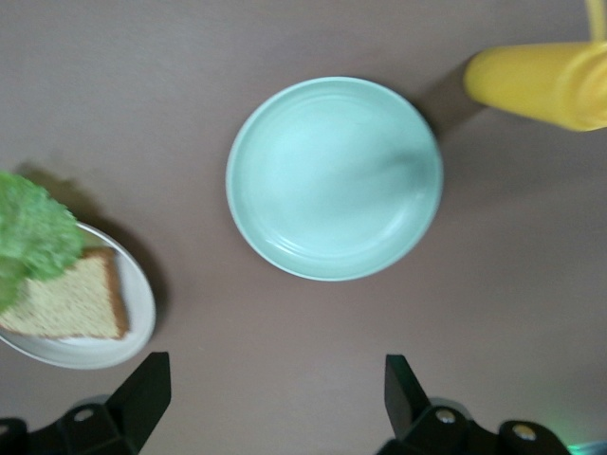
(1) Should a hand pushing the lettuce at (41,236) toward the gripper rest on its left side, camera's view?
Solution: yes
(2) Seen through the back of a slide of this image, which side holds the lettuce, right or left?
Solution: right
